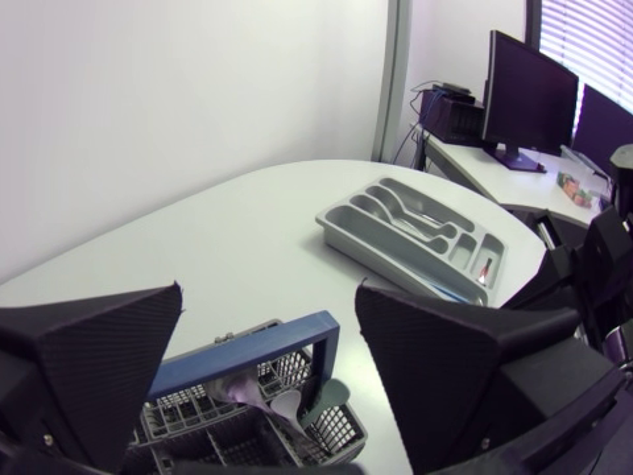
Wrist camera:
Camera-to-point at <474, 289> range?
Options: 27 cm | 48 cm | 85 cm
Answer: 48 cm
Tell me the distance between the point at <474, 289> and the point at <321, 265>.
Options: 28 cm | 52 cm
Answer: 28 cm
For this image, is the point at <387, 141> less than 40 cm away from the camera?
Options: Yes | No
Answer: No
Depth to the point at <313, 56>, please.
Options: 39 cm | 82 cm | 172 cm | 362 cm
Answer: 82 cm
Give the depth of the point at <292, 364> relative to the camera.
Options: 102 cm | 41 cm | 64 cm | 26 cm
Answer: 26 cm
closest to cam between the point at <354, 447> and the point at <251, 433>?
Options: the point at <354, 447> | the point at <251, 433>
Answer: the point at <354, 447>
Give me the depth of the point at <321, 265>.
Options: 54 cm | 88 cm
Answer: 54 cm
